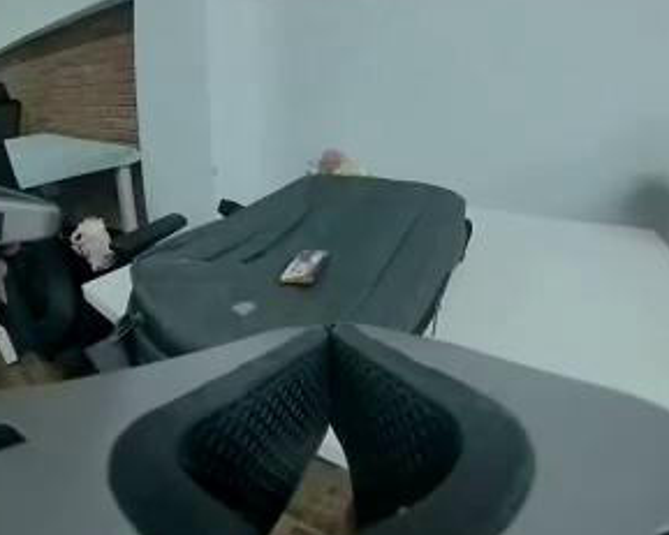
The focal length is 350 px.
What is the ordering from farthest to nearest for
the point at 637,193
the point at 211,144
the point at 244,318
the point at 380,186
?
the point at 211,144 > the point at 637,193 > the point at 380,186 > the point at 244,318

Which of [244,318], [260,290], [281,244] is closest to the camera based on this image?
[244,318]

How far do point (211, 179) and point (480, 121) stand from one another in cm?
79.7

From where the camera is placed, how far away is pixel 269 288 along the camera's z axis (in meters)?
0.409

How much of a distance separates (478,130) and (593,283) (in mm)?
510

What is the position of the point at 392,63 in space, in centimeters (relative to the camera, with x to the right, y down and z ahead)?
(15.7, -52.9, 80.5)

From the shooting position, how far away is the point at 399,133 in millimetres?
890

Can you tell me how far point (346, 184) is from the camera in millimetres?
588

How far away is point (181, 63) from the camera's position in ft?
2.926

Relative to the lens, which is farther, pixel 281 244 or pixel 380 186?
pixel 380 186

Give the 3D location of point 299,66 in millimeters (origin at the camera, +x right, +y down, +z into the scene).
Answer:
(-109, -594, 920)

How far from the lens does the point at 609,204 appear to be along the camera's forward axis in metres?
0.733

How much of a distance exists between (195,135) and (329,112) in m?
0.428

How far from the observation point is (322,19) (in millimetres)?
822

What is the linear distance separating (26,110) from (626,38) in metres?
3.404

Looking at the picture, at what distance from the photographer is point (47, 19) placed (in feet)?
4.165

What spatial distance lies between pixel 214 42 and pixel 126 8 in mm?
839

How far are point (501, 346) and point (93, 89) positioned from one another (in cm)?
207.6

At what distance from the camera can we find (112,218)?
5.158ft

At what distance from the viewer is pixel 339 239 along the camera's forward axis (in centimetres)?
47.6

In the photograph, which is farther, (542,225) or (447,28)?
(447,28)

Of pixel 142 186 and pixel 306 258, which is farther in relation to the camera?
pixel 142 186

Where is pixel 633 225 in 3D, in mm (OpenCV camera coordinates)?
(746, -52, 729)
